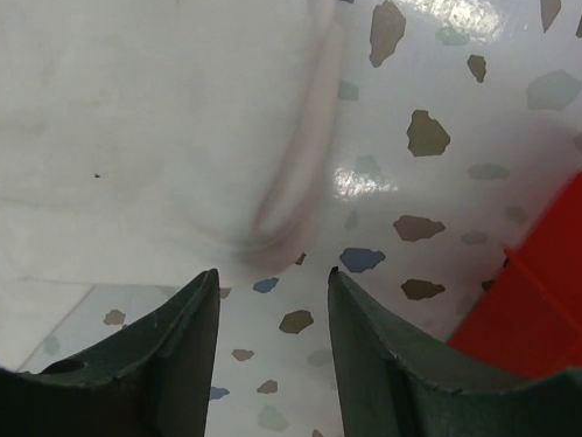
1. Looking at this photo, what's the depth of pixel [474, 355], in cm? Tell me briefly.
Estimated at 19.2 cm.
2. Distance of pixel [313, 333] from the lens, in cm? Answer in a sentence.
Pixel [313, 333] sits about 21.1 cm away.
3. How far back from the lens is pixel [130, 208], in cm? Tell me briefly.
Close to 17.9 cm.
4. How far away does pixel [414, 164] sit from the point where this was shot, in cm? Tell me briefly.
17.7 cm.
